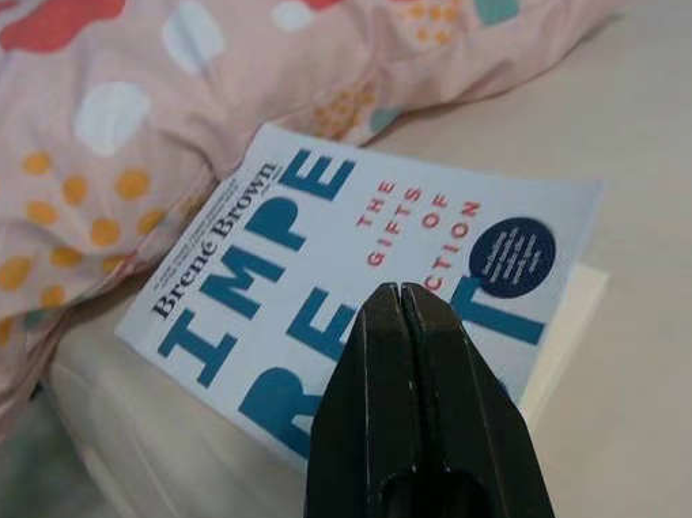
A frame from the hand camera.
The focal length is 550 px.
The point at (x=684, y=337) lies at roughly 22 cm from the camera.
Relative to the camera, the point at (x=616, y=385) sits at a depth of 21 cm.
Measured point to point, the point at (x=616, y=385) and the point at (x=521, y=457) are 16 cm apart.
